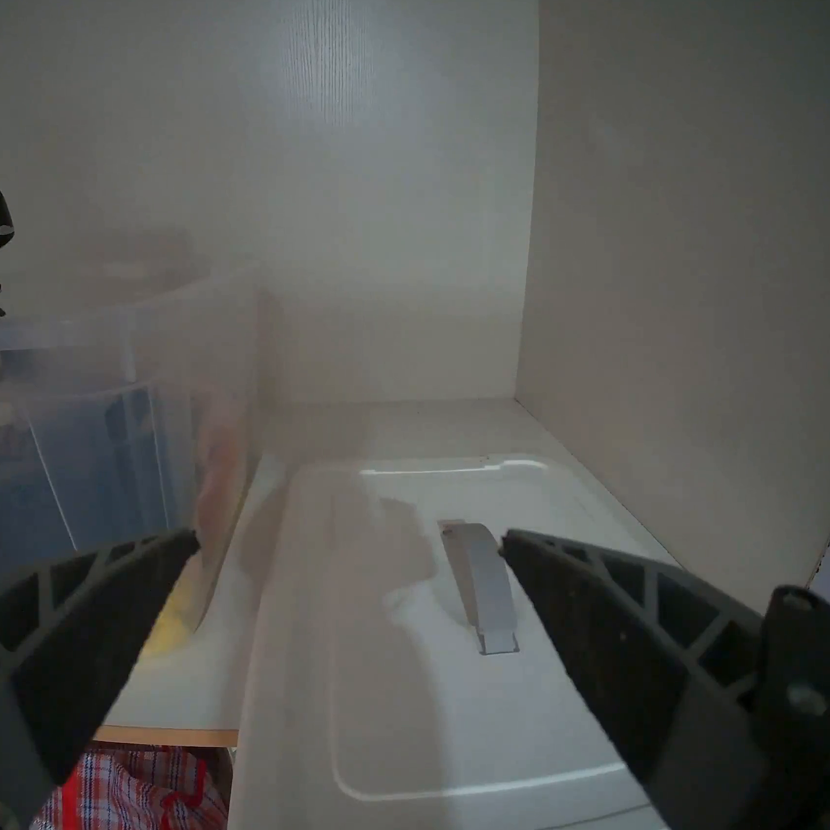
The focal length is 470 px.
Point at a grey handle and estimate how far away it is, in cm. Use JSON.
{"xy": [472, 551], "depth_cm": 32.5}
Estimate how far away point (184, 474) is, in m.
0.272
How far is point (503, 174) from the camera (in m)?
0.627
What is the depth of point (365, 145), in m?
0.608
